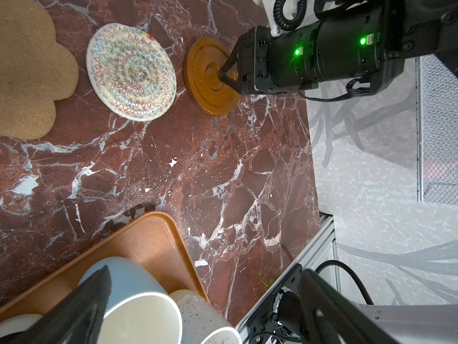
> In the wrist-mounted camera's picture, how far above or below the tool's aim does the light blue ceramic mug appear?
down by 0.129 meters
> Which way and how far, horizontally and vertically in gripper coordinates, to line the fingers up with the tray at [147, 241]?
left by 0.071 meters, down by 0.106 meters
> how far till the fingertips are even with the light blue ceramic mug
0.057 meters
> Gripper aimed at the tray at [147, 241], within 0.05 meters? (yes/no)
no
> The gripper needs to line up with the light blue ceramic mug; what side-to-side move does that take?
left by 0.062 meters
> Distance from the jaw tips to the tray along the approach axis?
0.129 meters
